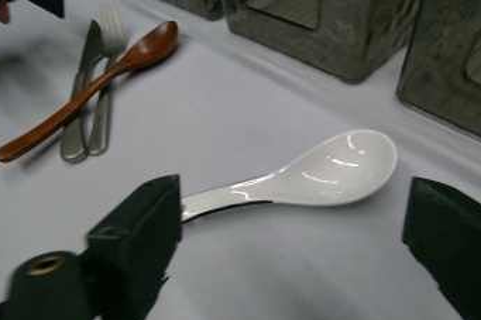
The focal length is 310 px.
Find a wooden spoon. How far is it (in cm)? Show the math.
Position in the image: (155, 45)
Edges: (1, 161), (176, 30)
Span in the image = √((176 − 1)² + (161 − 30)²) = 219 px
Real span ≈ 17.2 cm
Distance from the camera = focal length × real span ÷ span in the image = 310 × 17.2 ÷ 219 = 24.3 cm
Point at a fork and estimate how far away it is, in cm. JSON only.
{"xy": [113, 30], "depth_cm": 31.4}
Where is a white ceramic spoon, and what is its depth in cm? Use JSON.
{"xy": [344, 169], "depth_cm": 15.9}
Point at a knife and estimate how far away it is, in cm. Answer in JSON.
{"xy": [74, 151], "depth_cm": 21.2}
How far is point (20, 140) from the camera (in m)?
0.213
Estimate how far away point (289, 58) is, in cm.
25.1
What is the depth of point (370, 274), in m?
0.139
